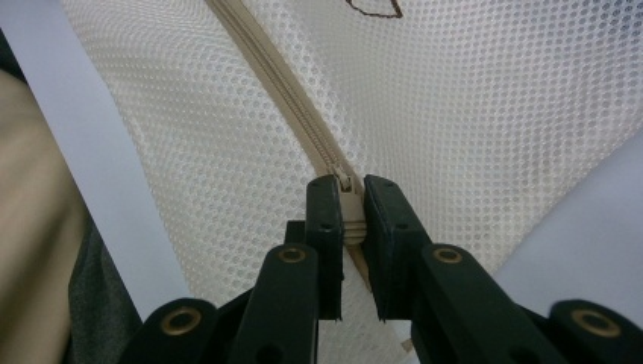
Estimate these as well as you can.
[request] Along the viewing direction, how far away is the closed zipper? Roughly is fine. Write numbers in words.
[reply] Ten centimetres.
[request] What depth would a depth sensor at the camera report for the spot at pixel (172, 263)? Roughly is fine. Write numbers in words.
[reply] Fifteen centimetres.
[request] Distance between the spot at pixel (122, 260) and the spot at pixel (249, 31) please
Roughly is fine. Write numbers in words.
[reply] Twelve centimetres.
